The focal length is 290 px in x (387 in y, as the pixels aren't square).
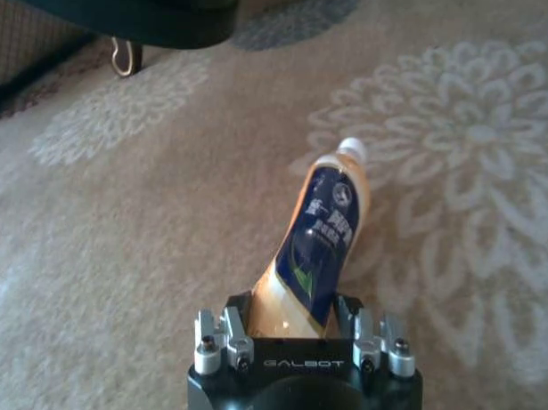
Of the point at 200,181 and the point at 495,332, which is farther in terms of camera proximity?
the point at 200,181

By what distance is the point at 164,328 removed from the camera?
271 millimetres

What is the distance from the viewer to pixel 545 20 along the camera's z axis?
1.496 feet

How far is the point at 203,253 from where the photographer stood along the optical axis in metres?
0.319

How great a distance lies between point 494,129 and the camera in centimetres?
33.0

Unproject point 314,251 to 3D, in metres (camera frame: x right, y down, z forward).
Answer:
(0.026, 0.022, 0.187)

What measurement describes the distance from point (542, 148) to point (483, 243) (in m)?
0.130

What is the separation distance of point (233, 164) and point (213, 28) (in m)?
0.225

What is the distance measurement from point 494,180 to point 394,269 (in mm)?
134

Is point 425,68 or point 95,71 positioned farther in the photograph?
point 95,71

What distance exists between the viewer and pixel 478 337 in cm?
19.9

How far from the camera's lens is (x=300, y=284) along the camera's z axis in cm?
17.9

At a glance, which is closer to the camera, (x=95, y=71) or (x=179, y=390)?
(x=179, y=390)

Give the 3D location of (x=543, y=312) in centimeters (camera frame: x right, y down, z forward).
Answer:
(18.9, 5.7, 19.8)

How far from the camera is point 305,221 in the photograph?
0.655 ft

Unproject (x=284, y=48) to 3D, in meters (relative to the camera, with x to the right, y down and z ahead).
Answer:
(0.024, -0.267, 0.660)

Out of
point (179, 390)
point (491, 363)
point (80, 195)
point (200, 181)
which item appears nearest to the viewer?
point (491, 363)

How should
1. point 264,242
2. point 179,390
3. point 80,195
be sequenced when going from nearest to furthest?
point 179,390, point 264,242, point 80,195

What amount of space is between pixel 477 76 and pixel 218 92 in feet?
1.466

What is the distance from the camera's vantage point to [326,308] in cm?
18.1

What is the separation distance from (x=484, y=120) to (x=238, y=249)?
0.314 metres

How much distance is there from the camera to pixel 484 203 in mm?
268

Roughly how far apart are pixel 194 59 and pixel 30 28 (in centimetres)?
70.5
